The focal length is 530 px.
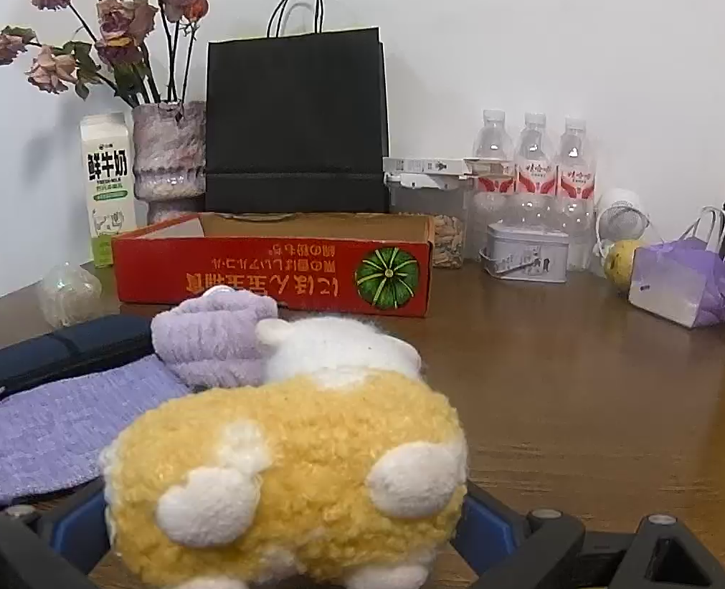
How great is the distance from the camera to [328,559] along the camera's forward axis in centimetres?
10.2

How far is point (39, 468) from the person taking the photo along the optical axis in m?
0.210

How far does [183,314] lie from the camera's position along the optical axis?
1.031 ft

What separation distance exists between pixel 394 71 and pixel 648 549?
0.791 metres

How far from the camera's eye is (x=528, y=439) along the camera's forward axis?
28.5cm

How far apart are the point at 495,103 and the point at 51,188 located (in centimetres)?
80.9

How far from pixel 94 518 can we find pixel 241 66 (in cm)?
70.8

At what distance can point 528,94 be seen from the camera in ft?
2.443

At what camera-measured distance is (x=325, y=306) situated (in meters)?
0.505

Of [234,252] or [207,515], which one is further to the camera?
[234,252]

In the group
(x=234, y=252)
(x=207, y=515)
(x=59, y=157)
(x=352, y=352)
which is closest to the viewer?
(x=207, y=515)

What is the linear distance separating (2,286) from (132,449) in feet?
3.695

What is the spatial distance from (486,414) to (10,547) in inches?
11.18

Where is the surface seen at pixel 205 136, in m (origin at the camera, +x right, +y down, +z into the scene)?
(-0.221, -0.235, 0.733)

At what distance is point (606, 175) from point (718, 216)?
0.697 feet

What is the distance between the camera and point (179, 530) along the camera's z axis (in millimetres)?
90

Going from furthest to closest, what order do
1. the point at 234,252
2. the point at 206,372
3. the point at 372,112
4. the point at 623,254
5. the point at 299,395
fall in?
the point at 372,112 → the point at 623,254 → the point at 234,252 → the point at 206,372 → the point at 299,395

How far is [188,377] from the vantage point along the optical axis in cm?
29.8

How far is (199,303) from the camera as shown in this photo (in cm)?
33.5

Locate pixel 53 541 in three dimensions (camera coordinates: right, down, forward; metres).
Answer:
(-0.057, 0.045, 0.079)

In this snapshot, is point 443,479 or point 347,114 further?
point 347,114

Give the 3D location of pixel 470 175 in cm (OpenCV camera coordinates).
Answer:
(13.9, -15.1, 65.7)

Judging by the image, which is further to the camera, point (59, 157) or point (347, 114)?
point (59, 157)
